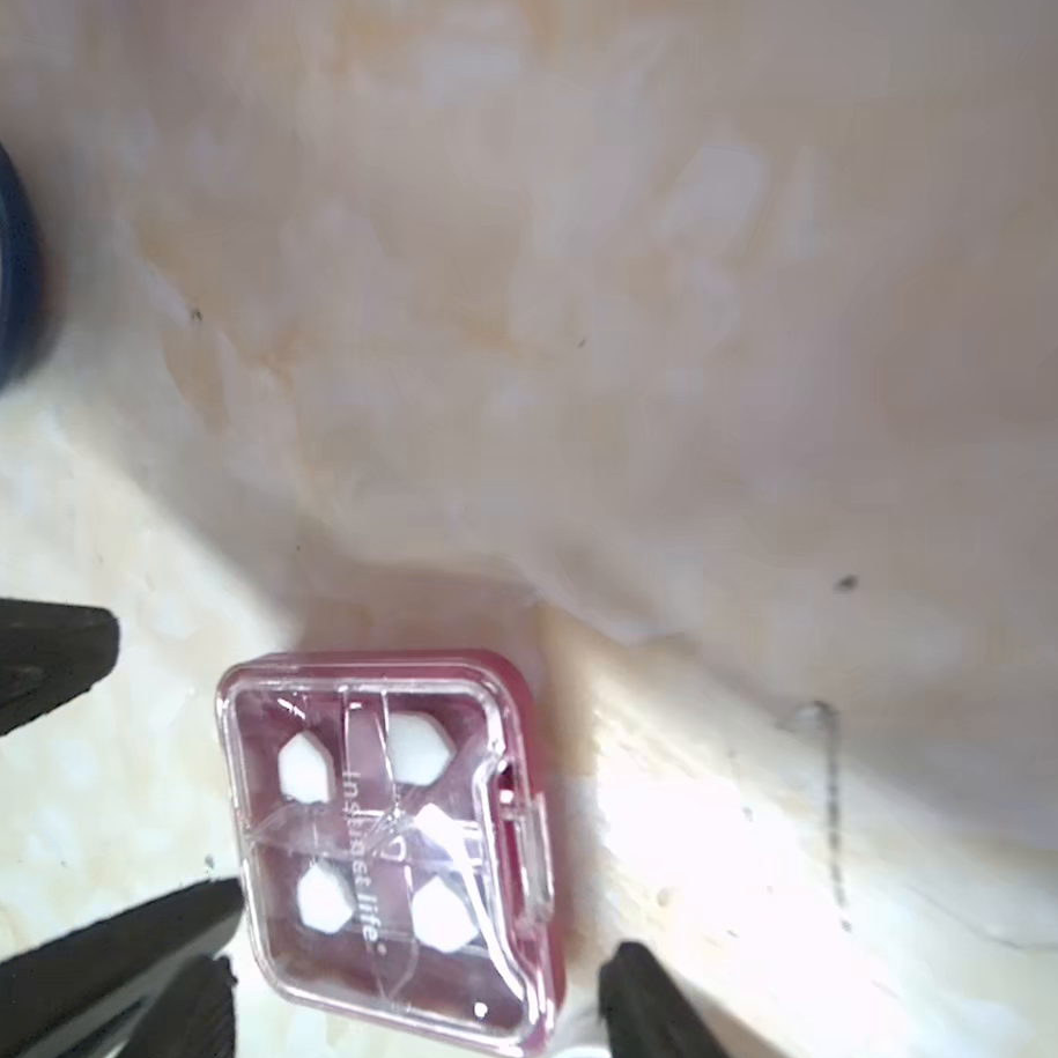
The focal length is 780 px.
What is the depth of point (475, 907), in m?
0.15
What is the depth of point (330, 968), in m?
0.17
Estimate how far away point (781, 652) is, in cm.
12.9
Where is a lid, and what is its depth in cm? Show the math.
Position in the image: (386, 790)
Endpoints: (369, 654), (412, 1028)
Size in pixels = √((412 − 369)² + (1028 − 654)²) = 376 px
Real size ≈ 7.1 cm
Distance = focal length × real size ÷ size in pixels = 780 × 7.1 ÷ 376 = 14.7 cm
